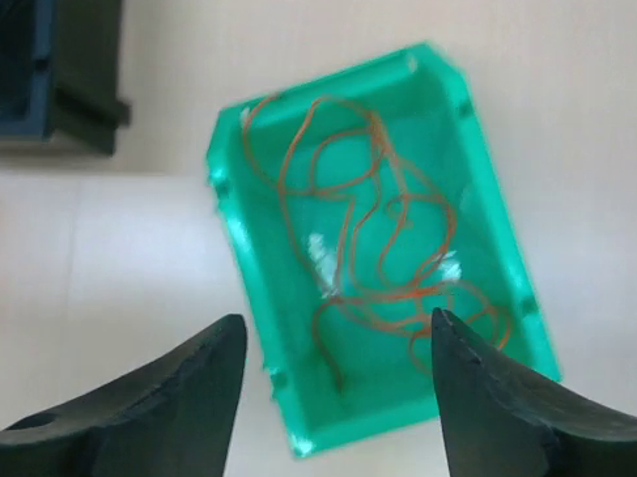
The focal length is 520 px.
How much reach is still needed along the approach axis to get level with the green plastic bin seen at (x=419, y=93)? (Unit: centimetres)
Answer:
16.3 cm more.
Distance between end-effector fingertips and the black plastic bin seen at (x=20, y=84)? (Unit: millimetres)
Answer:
Roughly 292 mm.
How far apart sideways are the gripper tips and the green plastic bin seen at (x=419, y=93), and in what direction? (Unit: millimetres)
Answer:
Best guess: 40 mm right.
